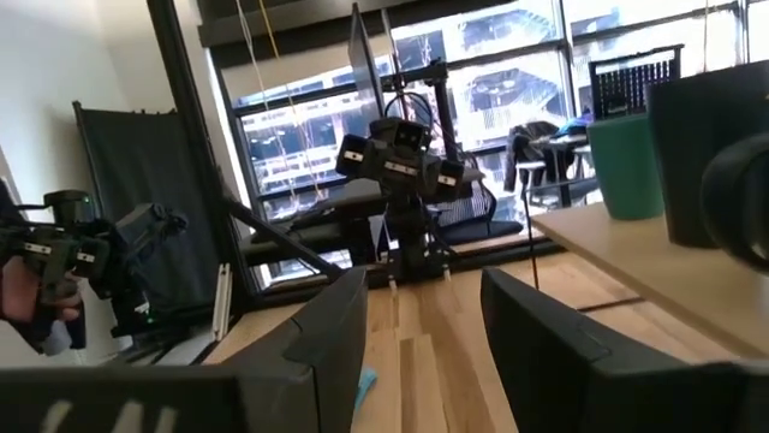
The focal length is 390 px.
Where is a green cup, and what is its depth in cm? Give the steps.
Pixel: (620, 136)
Edges: (616, 118), (636, 219)
Size in pixels = √((636 - 616)² + (219 - 118)²) = 103 px
True size ≈ 10.8 cm
Distance = focal length · true size / size in pixels = 390 · 10.8 / 103 = 40.9 cm
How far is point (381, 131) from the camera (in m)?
0.636
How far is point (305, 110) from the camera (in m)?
3.734
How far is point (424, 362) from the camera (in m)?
0.496
